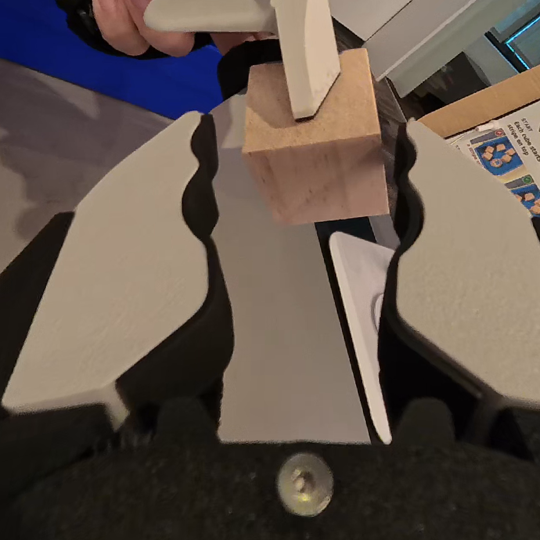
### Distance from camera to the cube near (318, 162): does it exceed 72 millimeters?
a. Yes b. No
a

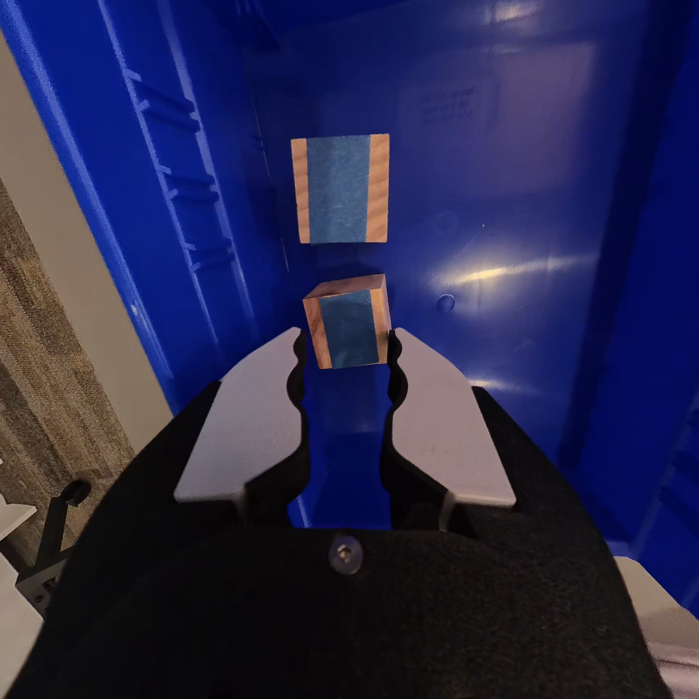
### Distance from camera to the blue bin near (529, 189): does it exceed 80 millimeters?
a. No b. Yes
b

